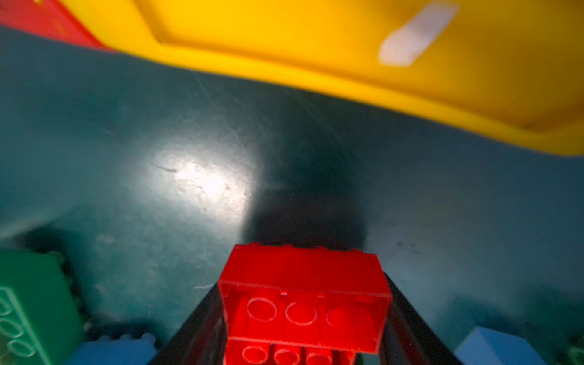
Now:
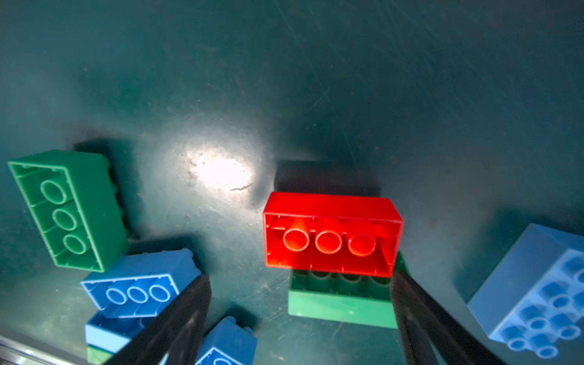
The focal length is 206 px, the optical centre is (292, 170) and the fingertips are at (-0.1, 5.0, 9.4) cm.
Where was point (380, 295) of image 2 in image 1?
out of view
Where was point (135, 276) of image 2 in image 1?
out of view
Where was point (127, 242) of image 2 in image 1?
[84, 330]
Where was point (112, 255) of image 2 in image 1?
[66, 349]
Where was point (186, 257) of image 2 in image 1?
[146, 349]
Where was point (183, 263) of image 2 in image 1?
[141, 358]
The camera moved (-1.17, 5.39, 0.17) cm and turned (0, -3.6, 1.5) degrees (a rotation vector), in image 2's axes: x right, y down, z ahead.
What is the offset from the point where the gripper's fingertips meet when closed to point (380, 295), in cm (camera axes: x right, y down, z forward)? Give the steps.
Match in image 1: out of view, so can't triangulate
Estimated depth ≈ 9.9 cm
Right of the camera ≈ 4.3 cm
Down from the camera ≈ 5.6 cm
From the fingertips = (right, down, depth) − fingertips = (4.3, 5.6, 9.9) − (-0.1, 5.0, 9.4) = (4.4, 0.6, 0.5) cm
Would closing now pinch that exact spot? maybe
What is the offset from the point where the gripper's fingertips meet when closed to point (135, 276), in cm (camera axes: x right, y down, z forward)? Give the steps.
Match in image 1: out of view, so can't triangulate
Estimated depth ≈ 12.0 cm
Right of the camera ≈ -9.2 cm
Down from the camera ≈ 5.8 cm
From the fingertips = (right, down, depth) − fingertips = (-9.2, 5.8, 12.0) − (-0.1, 5.0, 9.4) = (-9.1, 0.8, 2.6) cm
Would closing now pinch that exact spot? no
